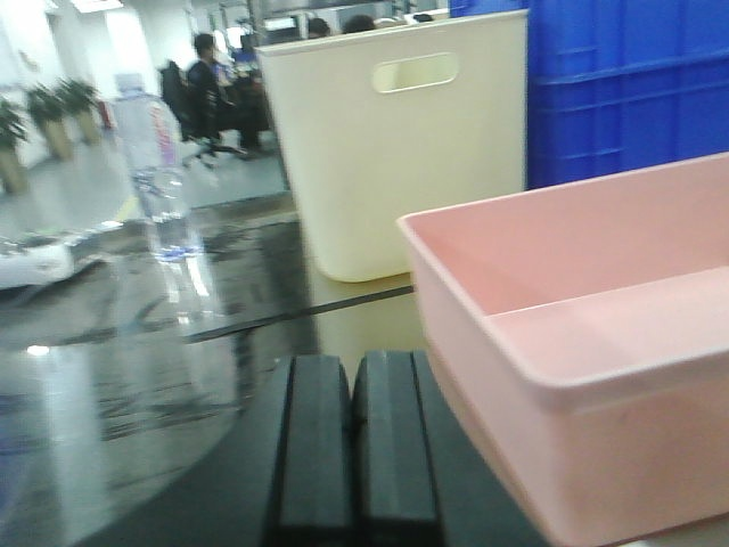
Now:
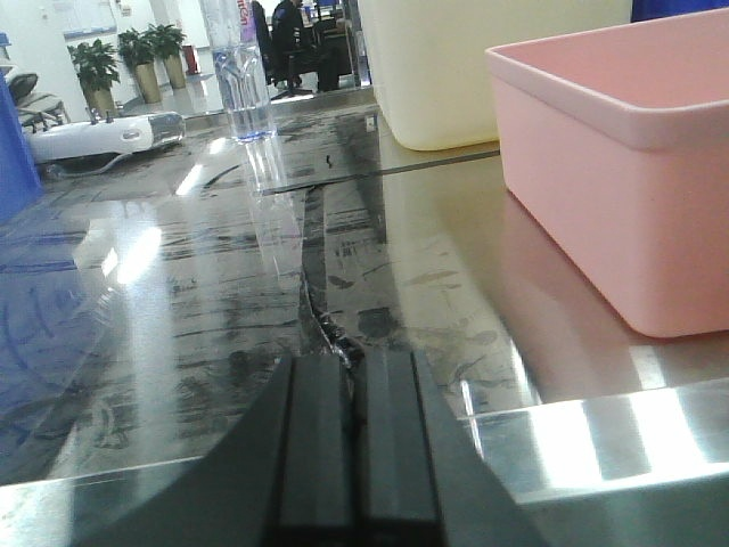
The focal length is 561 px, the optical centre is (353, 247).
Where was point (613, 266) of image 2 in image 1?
[529, 474]
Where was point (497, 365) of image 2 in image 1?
out of view
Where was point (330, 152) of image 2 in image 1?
[258, 279]
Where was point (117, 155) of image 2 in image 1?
[34, 287]
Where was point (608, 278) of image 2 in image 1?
[526, 481]
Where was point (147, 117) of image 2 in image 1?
[63, 244]
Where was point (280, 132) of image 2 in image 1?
[206, 248]
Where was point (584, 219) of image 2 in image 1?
[501, 419]
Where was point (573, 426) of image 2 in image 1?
out of view
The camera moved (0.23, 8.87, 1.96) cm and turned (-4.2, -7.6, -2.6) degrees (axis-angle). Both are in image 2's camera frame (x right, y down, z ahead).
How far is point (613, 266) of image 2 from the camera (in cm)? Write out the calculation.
In image 1: (529, 474)
Lens distortion: small
Without the rotation = (529, 474) rotated by (4.2, 7.6, 2.6) degrees = (598, 447)
Parallax in y = 447 - 266 = 181 px
Pixels from centre = 447 - 247 = 200 px
Depth = (focal length × move down - pixels from centre × move ahead) / parallax = (561 × 8.87 - 200 × 1.96) / 181 = (4976.07 - 392) / 181 = 4584.07 / 181 = 25.3 cm
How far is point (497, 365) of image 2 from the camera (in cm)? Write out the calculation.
In image 1: out of view, so can't triangulate
Depth ≈ 23.9 cm
